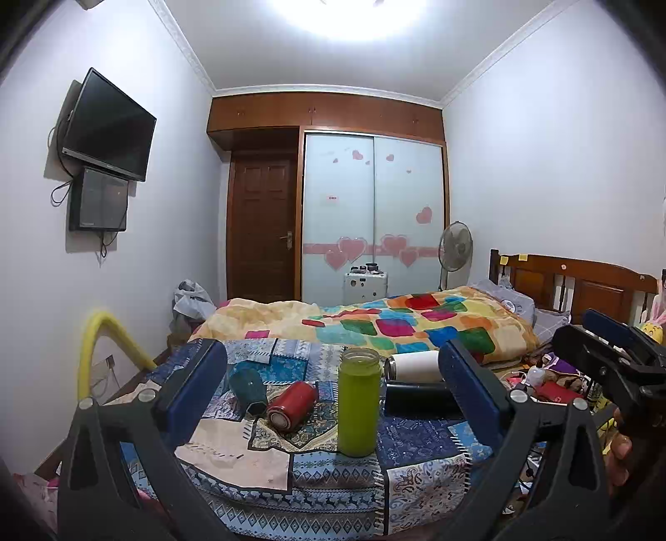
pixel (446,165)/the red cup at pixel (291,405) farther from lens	pixel (446,165)
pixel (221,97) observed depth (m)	2.132
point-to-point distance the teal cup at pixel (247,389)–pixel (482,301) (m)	1.292
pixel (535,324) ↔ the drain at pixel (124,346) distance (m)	drain not visible
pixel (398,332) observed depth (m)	1.020
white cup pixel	(414,366)
